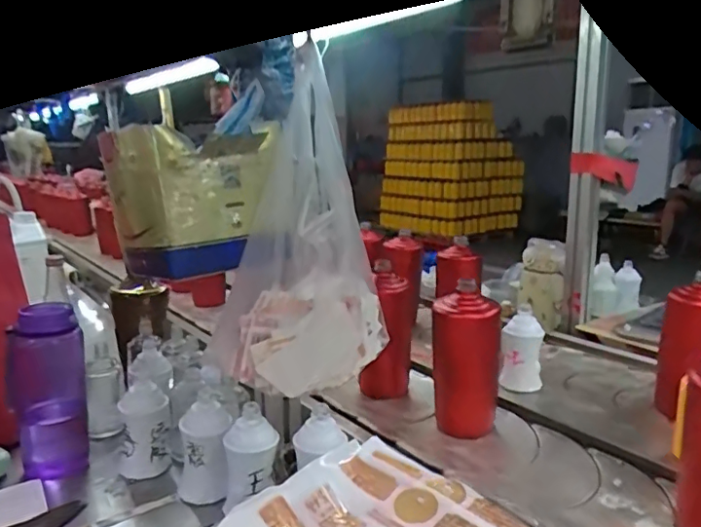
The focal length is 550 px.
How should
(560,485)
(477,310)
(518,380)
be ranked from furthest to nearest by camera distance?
(518,380) → (477,310) → (560,485)

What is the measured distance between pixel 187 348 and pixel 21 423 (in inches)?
8.76

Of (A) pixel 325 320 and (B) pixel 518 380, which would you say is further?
(B) pixel 518 380

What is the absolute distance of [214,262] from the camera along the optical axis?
1.641 feet

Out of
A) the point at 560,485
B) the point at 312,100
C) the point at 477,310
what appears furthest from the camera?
the point at 477,310

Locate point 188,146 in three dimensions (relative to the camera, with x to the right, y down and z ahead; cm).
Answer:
(-15.0, -10.8, 50.5)

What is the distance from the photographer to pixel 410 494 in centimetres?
51.7

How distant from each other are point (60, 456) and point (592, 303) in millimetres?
1059

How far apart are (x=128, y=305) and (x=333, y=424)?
0.453 m

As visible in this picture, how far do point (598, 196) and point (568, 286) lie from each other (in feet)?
0.590

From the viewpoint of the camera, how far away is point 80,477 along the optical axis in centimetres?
63.1

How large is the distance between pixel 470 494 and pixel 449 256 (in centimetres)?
53.7

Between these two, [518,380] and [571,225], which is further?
[571,225]

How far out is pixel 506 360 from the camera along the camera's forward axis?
0.795m

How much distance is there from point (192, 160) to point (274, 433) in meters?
0.291

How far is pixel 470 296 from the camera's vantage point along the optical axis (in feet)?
2.206

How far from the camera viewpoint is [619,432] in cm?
70.7

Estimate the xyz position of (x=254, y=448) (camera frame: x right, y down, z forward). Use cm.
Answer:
(-9.6, 18.6, 54.8)

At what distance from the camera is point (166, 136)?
474mm

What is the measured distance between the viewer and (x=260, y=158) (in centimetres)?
52.8

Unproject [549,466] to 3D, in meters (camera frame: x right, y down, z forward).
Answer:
(0.230, 0.234, 0.631)

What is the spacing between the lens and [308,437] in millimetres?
565

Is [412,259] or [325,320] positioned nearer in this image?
[325,320]
